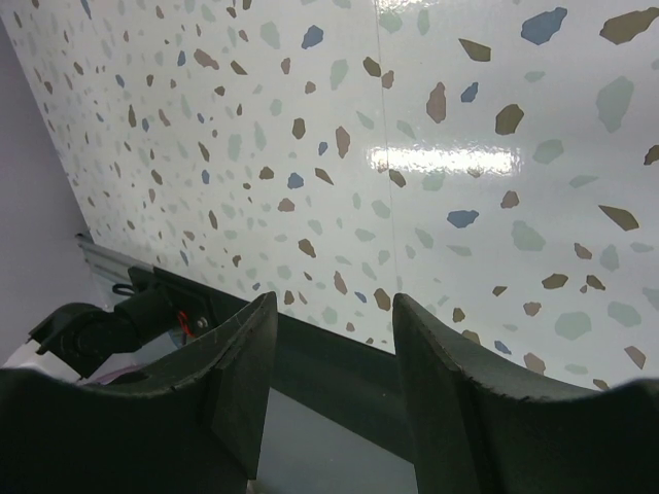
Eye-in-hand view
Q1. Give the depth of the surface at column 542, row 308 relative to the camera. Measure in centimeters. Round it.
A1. about 23 centimeters

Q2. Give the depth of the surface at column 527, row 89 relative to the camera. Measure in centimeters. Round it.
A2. about 19 centimeters

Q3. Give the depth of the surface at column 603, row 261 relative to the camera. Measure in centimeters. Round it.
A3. about 20 centimeters

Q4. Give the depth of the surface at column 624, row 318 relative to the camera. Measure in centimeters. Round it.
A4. about 21 centimeters

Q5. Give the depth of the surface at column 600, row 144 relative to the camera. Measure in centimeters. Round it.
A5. about 18 centimeters

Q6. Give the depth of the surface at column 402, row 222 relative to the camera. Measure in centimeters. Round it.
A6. about 27 centimeters

